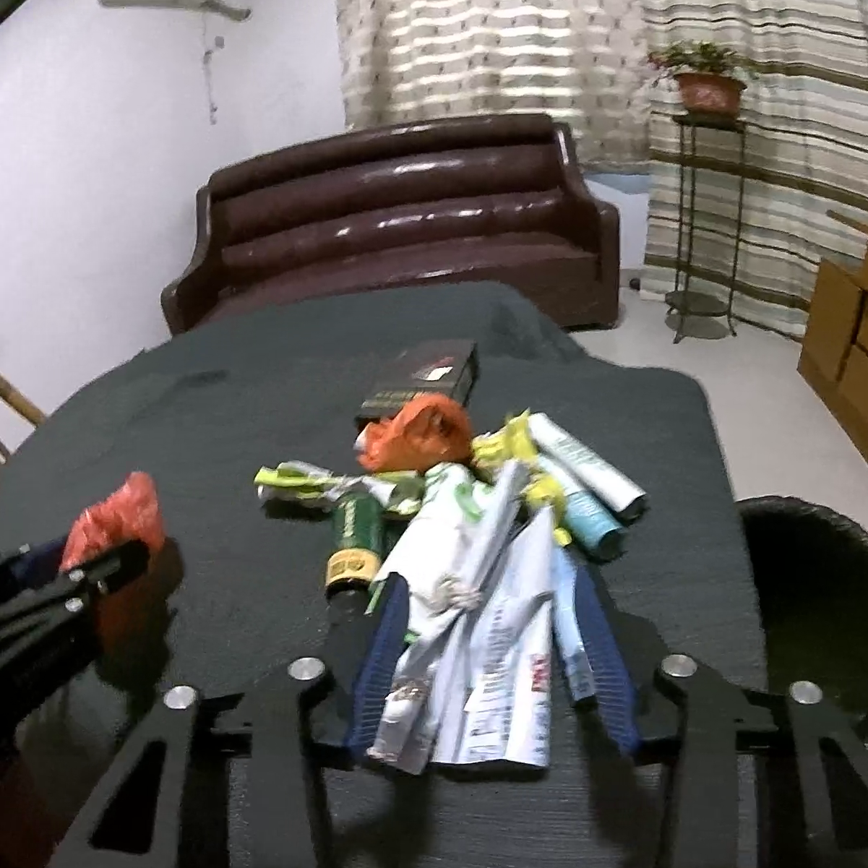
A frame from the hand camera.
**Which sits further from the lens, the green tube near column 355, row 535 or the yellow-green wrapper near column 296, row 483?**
The yellow-green wrapper, I'd say.

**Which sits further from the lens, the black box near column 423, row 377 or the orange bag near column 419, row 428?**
The black box, I'd say.

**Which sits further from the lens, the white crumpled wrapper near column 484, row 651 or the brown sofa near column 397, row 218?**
The brown sofa, I'd say.

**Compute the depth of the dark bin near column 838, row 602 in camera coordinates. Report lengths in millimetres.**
292mm or so.

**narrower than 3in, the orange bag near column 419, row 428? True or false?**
true

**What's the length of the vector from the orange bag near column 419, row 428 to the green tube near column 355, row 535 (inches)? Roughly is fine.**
I get 2in.

